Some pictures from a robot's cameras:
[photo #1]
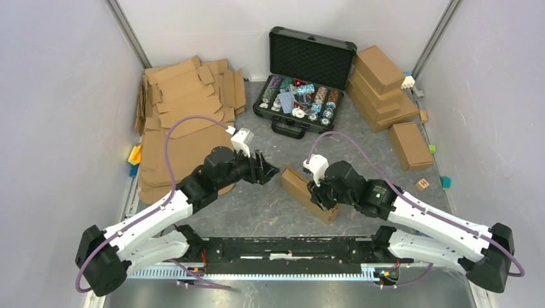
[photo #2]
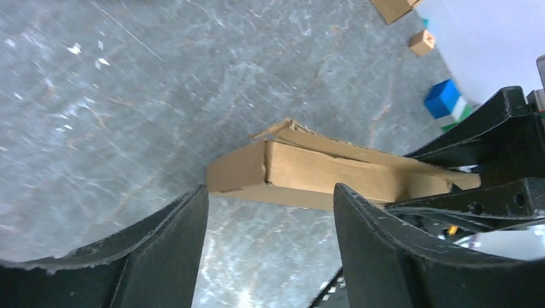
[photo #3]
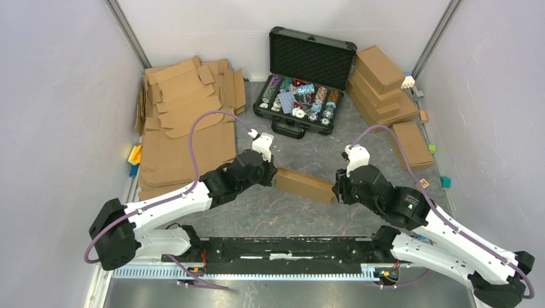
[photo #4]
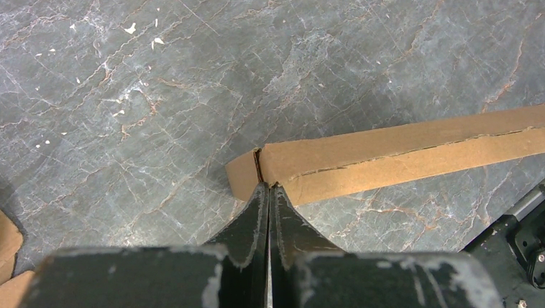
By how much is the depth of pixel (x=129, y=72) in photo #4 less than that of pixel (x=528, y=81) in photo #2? 0.305 m
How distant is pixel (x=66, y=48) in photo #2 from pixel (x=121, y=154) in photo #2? 0.110 m
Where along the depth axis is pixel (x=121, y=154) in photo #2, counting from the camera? 0.286 m
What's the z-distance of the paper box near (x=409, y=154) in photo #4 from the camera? 0.163 m
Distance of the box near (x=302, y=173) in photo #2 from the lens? 0.218 m
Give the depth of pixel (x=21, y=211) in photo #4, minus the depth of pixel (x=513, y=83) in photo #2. -0.355 m
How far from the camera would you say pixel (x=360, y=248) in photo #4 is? 0.300 m
